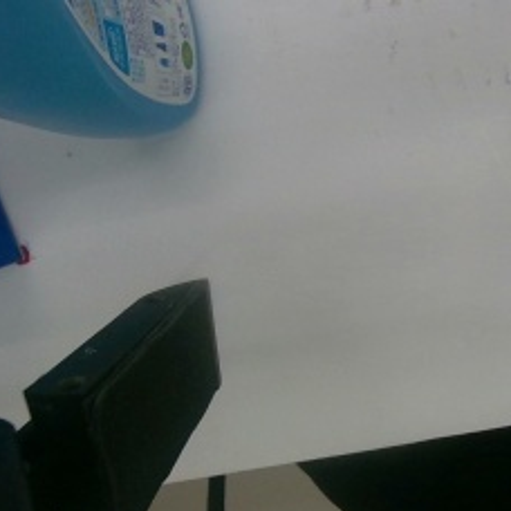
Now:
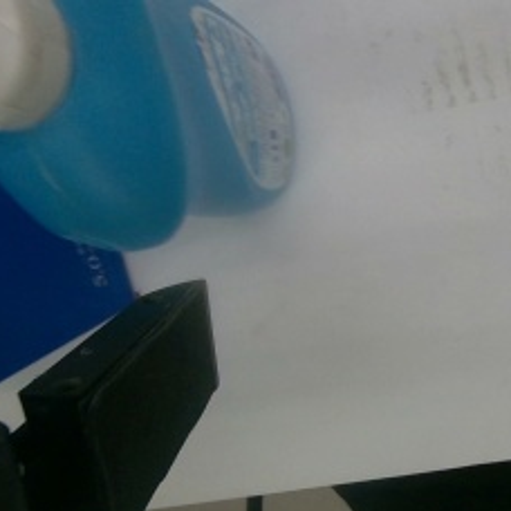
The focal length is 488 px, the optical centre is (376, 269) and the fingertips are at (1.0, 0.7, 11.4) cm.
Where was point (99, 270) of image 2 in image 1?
out of view
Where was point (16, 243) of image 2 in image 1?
out of view
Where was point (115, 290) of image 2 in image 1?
out of view
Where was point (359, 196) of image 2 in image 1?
[287, 118]
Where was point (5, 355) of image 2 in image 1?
out of view
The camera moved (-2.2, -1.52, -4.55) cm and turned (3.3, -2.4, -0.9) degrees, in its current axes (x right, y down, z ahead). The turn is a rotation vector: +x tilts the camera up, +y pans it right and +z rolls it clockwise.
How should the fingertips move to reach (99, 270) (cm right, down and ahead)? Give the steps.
Match in image 1: out of view, so can't triangulate
Depth by eye ≈ 24.6 cm
Right of the camera = (x - centre x) × depth / focal length = (99 - 376) × 24.6 / 488 = -14.0 cm
Down from the camera = (y - centre y) × depth / focal length = (270 - 269) × 24.6 / 488 = 0.1 cm
From the fingertips = (right, down, depth) - fingertips = (-14.0, 0.1, 24.6) - (1.0, 0.7, 11.4) = (-15.0, -0.6, 13.2) cm
Would closing now pinch that exact spot? no
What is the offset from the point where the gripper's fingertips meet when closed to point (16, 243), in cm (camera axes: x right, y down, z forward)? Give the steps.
Match in image 1: out of view, so can't triangulate
Depth by eye ≈ 19.6 cm
Right of the camera ≈ -14.6 cm
Down from the camera ≈ -1.1 cm
From the fingertips = (right, down, depth) - fingertips = (-14.6, -1.1, 19.6) - (1.0, 0.7, 11.4) = (-15.6, -1.8, 8.2) cm
Would closing now pinch that exact spot? no
